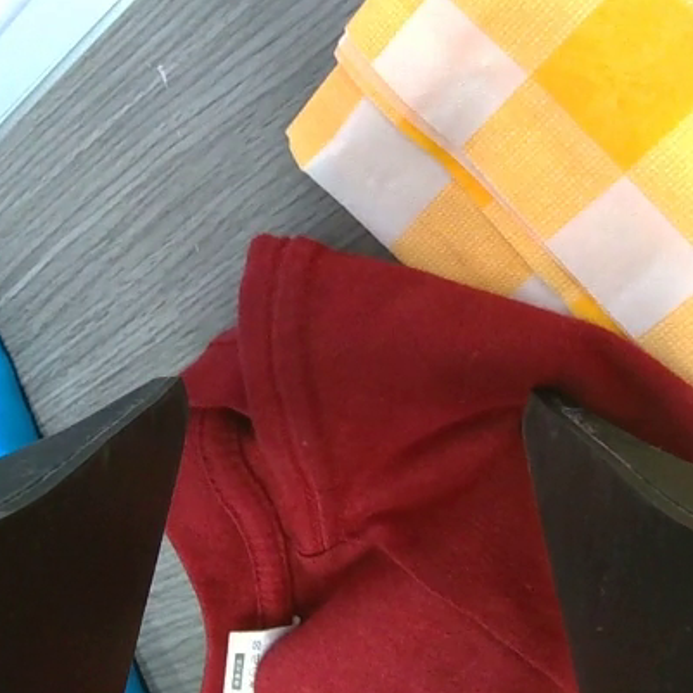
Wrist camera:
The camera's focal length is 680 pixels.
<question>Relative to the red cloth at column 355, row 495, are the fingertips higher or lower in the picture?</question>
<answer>In the picture, the fingertips appear higher than the red cloth at column 355, row 495.</answer>
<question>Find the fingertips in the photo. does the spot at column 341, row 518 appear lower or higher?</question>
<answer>The spot at column 341, row 518 is lower in the photo.</answer>
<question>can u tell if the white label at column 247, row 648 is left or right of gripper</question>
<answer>That's left.</answer>
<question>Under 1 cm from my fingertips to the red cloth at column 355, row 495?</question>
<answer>No</answer>
